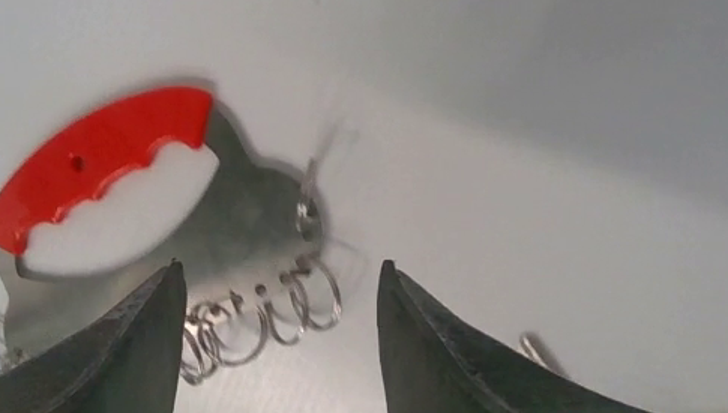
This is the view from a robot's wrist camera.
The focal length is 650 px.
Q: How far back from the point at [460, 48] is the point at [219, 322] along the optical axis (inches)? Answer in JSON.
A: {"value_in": 1.4}
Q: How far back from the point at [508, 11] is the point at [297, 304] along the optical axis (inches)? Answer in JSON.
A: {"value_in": 1.2}
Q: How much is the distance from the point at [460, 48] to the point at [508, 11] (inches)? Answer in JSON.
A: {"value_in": 0.6}
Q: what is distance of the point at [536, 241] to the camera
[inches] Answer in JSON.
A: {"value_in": 7.8}
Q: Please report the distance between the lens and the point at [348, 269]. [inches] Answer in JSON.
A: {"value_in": 8.4}
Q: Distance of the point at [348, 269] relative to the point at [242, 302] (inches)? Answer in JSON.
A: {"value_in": 1.6}
